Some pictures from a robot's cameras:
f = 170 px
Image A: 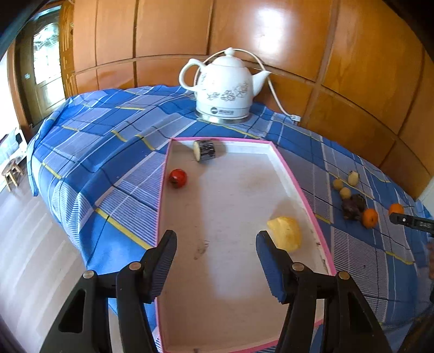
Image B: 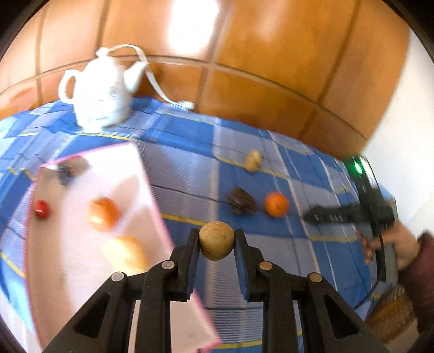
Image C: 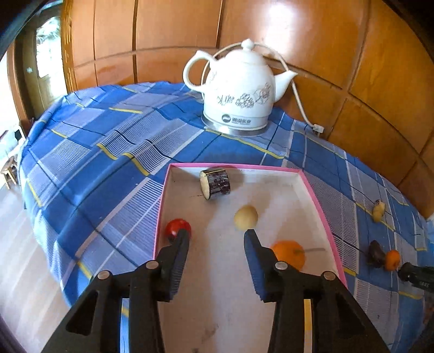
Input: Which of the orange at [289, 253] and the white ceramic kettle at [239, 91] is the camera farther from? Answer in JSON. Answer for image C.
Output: {"result": "white ceramic kettle"}
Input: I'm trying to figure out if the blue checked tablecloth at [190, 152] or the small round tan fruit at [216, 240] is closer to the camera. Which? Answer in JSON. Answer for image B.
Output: {"result": "small round tan fruit"}
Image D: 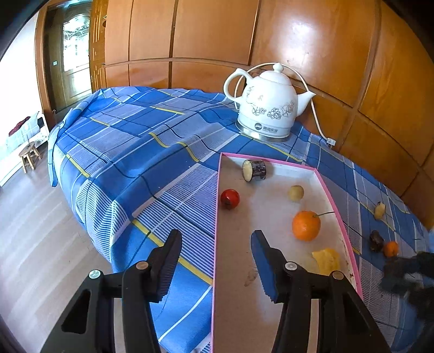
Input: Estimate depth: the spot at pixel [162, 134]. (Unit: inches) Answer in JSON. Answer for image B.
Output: {"result_in": 13.2}
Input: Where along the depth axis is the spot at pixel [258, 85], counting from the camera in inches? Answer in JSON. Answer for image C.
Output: {"result_in": 9.9}
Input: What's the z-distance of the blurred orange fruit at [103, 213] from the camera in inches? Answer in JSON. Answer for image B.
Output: {"result_in": 6.0}
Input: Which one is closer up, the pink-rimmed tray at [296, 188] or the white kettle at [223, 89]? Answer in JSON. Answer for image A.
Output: {"result": "pink-rimmed tray"}
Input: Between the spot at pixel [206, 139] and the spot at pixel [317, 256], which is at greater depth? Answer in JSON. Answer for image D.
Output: {"result": "spot at pixel [206, 139]"}
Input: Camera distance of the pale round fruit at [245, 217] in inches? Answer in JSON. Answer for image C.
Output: {"result_in": 7.1}
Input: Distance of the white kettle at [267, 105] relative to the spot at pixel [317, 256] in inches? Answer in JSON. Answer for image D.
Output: {"result_in": 12.6}
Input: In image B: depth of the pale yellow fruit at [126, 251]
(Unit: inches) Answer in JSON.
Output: {"result_in": 5.4}
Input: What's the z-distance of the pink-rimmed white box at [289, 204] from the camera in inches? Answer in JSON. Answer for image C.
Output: {"result_in": 8.5}
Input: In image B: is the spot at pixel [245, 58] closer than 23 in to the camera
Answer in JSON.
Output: {"result": true}
